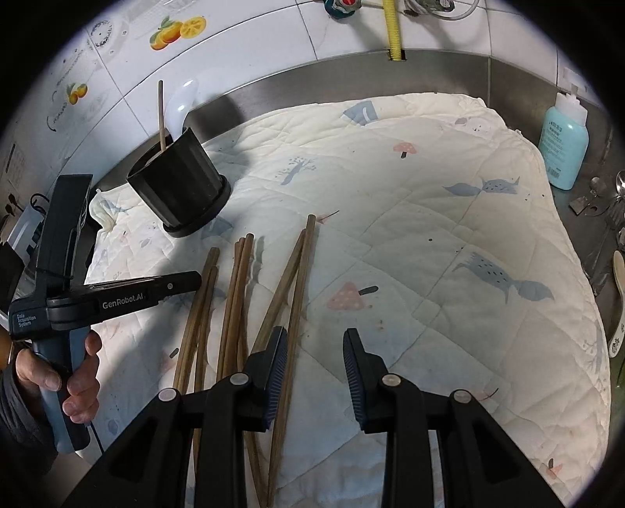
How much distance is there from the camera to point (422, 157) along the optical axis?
23.1 cm

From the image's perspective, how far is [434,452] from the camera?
9.3 cm

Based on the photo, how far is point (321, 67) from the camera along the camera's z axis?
25.8 cm

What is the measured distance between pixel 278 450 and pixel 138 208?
50.4 centimetres

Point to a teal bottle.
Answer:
[563,144]

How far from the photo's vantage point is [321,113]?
0.974 feet

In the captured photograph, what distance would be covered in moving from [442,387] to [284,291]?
0.133 m

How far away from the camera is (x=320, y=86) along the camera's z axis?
0.282 m

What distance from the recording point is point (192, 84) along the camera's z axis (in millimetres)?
227

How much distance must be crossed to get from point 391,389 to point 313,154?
29.1cm

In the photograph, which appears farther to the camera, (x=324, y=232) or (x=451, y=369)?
(x=324, y=232)

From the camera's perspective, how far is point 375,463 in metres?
0.104

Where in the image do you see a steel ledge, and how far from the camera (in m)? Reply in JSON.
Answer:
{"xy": [332, 74], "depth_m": 0.267}

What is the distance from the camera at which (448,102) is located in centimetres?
25.8

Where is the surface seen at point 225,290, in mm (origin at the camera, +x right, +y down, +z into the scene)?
(-80, 19, 208)

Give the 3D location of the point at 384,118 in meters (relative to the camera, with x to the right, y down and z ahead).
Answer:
(0.101, -0.215, 0.283)

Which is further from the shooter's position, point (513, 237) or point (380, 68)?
point (380, 68)

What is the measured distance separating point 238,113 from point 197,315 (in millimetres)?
308

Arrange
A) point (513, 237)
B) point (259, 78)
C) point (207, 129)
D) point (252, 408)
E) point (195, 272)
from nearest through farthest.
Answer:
point (252, 408)
point (513, 237)
point (195, 272)
point (259, 78)
point (207, 129)
